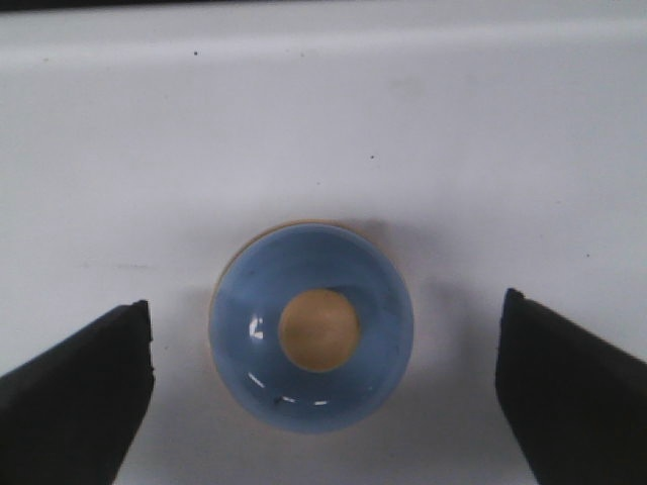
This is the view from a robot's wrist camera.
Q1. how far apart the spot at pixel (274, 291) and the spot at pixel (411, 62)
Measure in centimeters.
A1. Approximately 10.3 centimeters.

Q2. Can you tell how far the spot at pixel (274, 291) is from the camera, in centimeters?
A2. Somewhere near 12.8 centimeters.

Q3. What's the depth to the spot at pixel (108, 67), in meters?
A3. Close to 0.172 meters.

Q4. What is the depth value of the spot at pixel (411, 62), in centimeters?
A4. About 18.1 centimeters.

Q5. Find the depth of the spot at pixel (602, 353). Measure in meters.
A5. 0.076 meters from the camera.

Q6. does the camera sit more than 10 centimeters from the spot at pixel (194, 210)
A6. Yes

